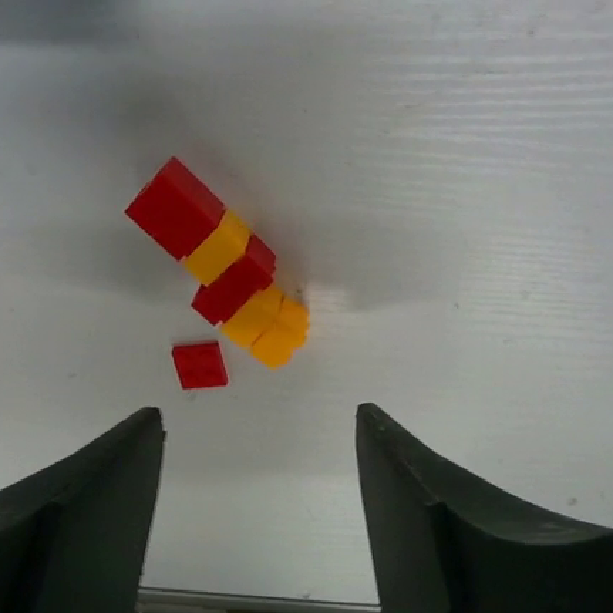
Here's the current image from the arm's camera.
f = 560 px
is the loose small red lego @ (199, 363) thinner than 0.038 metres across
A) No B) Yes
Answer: B
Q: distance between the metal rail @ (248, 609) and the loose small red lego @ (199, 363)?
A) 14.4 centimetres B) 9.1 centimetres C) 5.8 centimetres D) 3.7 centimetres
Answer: A
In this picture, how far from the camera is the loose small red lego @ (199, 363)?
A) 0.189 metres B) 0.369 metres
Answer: A
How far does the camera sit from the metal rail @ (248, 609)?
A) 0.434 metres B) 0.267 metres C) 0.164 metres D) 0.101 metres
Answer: B
